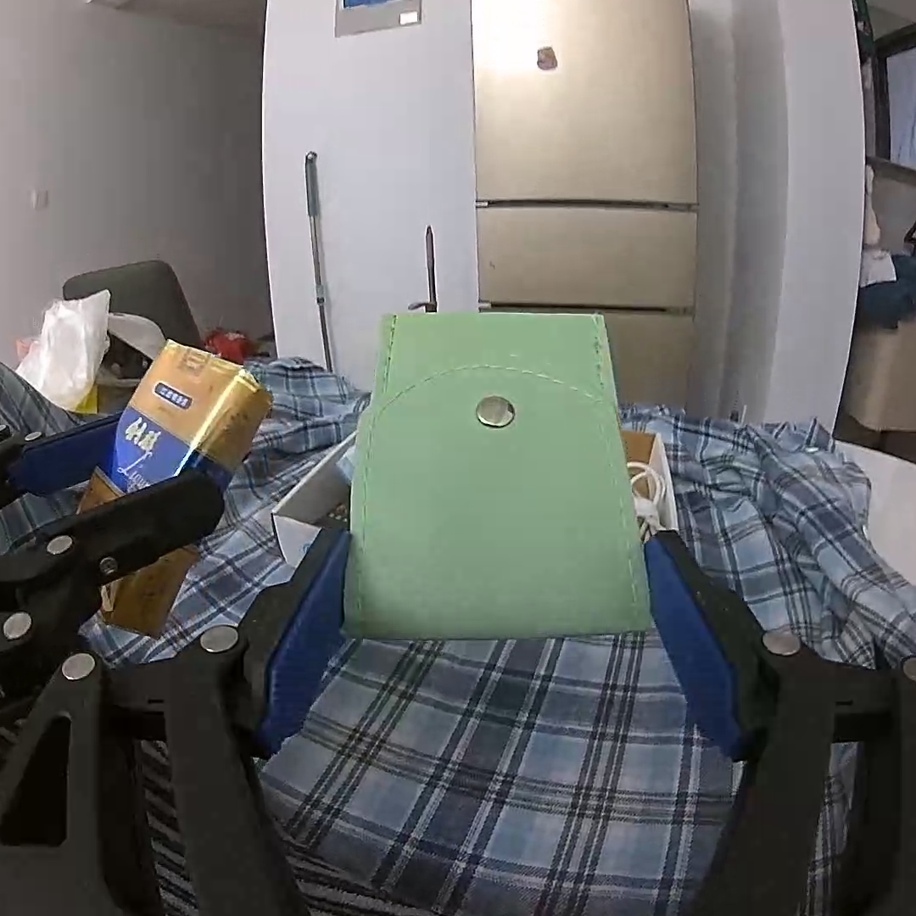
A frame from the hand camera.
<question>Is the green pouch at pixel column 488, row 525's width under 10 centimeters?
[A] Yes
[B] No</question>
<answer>A</answer>
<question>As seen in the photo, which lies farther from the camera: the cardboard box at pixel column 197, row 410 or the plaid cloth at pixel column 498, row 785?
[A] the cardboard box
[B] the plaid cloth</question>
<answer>B</answer>
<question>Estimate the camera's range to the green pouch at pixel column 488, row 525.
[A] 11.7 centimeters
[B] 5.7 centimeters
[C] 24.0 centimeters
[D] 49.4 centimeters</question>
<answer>A</answer>
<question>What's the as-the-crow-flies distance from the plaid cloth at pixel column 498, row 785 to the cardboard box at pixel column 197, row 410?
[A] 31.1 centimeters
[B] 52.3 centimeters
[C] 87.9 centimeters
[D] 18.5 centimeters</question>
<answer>D</answer>
